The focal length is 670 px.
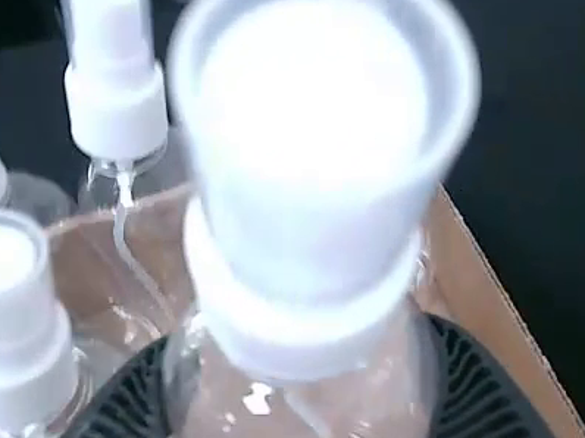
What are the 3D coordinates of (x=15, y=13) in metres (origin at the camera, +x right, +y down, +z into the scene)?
(-0.297, -0.220, 0.754)

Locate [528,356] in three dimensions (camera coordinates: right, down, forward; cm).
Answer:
(6.6, 3.8, 18.2)

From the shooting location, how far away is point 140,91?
0.522ft

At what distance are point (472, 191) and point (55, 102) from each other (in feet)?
0.669

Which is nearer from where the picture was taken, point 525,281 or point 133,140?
point 133,140

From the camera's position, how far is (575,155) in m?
0.287

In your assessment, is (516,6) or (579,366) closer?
(579,366)

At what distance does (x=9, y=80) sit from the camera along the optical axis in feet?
1.146

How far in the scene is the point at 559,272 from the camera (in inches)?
10.15

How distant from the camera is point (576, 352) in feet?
0.780

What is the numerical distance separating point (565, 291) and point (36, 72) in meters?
0.273

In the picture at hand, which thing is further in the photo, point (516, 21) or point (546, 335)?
point (516, 21)

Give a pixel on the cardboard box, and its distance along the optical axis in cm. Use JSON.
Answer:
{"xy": [501, 325], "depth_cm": 19.4}

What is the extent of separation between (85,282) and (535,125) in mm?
203

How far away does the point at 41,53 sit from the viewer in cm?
35.8

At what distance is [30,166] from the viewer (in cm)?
31.4

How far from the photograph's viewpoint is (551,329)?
0.802ft

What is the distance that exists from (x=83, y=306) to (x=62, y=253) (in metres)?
0.026

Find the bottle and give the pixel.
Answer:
(304, 278)
